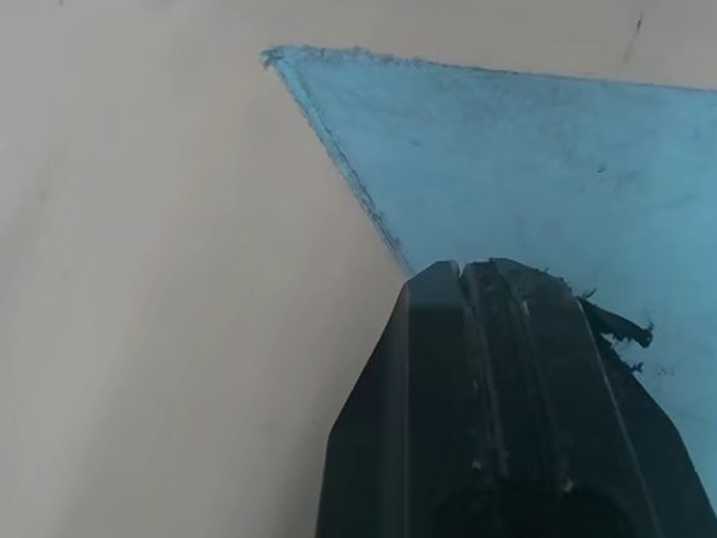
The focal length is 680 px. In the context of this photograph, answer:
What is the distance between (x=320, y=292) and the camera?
102mm

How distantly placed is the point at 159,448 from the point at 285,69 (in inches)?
2.58

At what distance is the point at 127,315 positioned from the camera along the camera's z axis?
0.106 m

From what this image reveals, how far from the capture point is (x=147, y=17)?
5.17 inches

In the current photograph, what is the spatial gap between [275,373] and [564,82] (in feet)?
0.214

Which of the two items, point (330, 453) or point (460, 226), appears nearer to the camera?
point (330, 453)

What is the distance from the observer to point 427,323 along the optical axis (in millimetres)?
71

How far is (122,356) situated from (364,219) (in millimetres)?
41

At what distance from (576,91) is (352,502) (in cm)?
7.6

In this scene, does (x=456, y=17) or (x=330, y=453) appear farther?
(x=456, y=17)

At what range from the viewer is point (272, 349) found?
0.326 feet

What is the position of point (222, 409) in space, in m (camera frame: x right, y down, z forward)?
(-0.019, 0.019, 0.097)

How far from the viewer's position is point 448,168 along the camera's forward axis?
0.106m

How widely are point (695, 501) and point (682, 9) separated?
0.280ft

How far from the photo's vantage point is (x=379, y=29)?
117 millimetres

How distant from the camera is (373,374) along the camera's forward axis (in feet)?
0.241

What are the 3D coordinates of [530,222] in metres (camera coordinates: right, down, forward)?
(0.026, -0.007, 0.100)

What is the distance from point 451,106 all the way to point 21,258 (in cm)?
7.5

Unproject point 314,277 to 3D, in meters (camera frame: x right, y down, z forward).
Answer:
(-0.006, 0.001, 0.103)

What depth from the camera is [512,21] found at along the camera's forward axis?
11.3 cm
